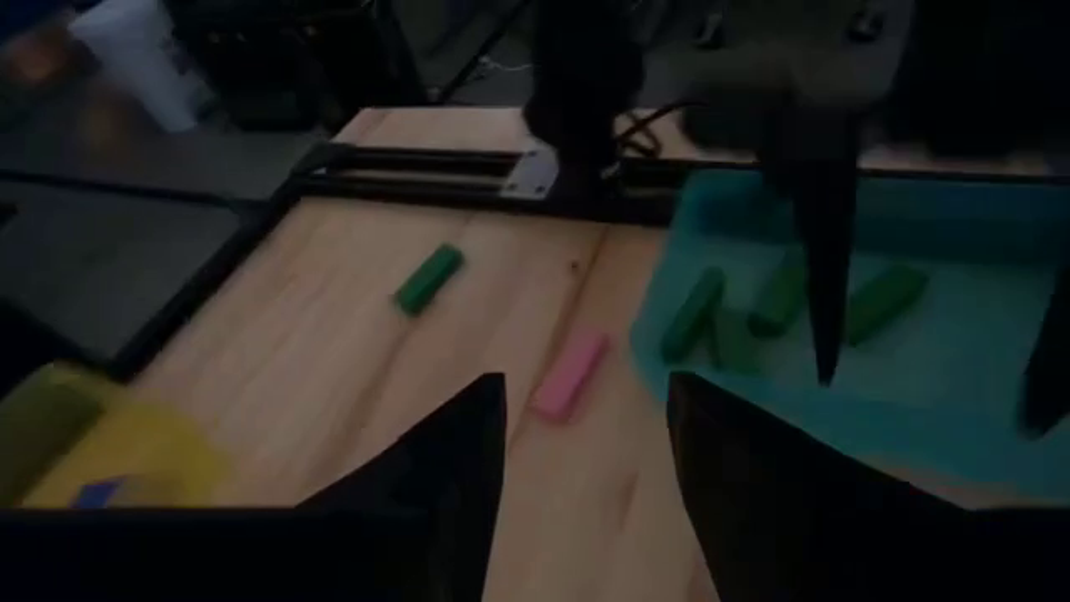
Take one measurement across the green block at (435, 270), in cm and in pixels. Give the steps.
Actual span ~ 7.9 cm
Opposite edges: (401, 311), (456, 246)
Span in pixels = sqrt((456 - 401)**2 + (311 - 246)**2) = 85 px
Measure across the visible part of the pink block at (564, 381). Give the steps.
Actual span ~ 7.9 cm
Opposite edges: (543, 421), (592, 329)
Span in pixels = sqrt((592 - 543)**2 + (421 - 329)**2) = 104 px
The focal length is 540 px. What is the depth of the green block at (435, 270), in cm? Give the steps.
Depth = focal length * actual span / span in pixels = 540 * 7.9 / 85 = 50.2 cm
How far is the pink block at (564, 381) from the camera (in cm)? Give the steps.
Depth = focal length * actual span / span in pixels = 540 * 7.9 / 104 = 41.0 cm
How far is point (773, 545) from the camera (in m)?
0.067
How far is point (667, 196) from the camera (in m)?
0.474
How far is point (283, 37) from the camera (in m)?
2.290
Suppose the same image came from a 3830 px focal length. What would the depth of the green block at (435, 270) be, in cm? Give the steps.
Depth = focal length * actual span / span in pixels = 3830 * 7.9 / 85 = 356.0 cm
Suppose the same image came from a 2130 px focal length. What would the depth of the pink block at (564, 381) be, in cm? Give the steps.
Depth = focal length * actual span / span in pixels = 2130 * 7.9 / 104 = 161.8 cm
